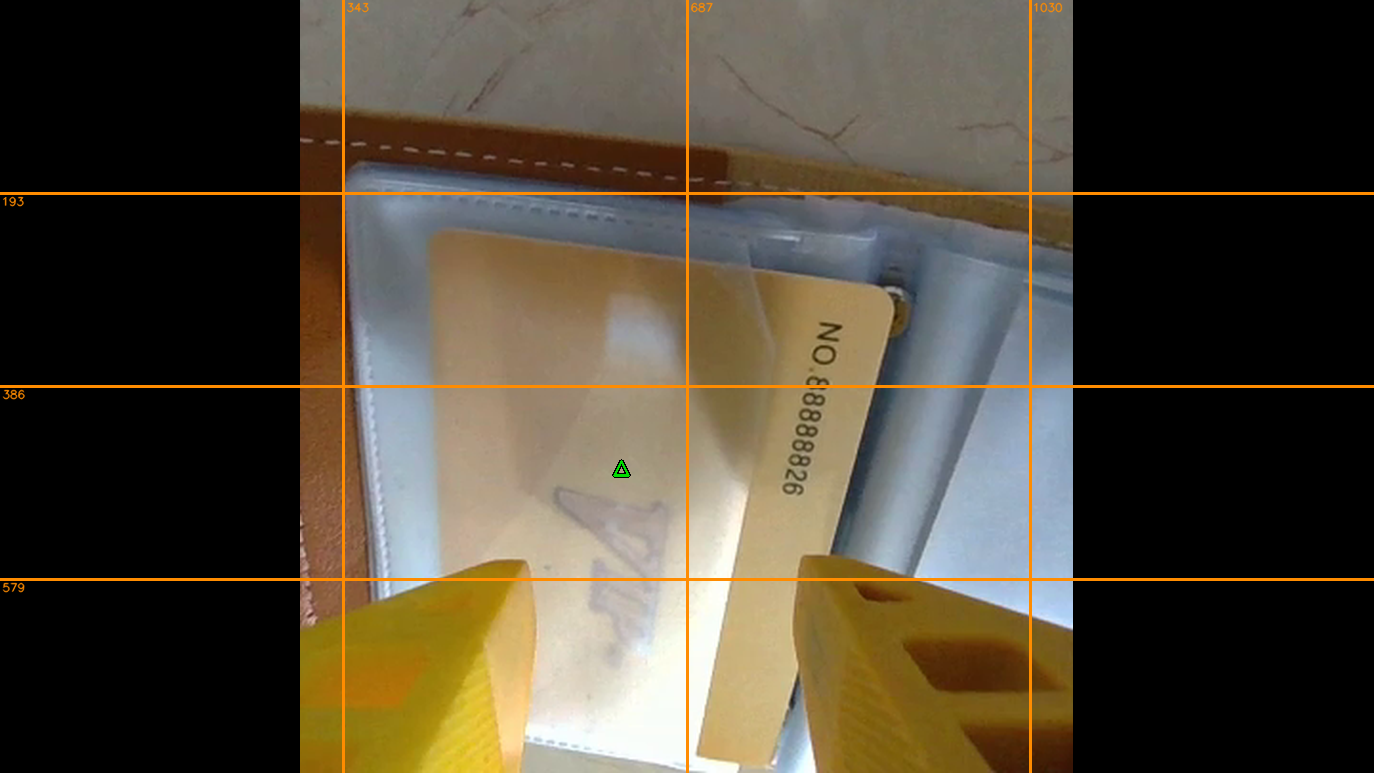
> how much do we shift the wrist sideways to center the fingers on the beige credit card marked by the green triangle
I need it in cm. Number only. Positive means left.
0.5
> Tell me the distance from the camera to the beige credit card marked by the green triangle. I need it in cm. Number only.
9.7
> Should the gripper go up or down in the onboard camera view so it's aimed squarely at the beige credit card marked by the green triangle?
up
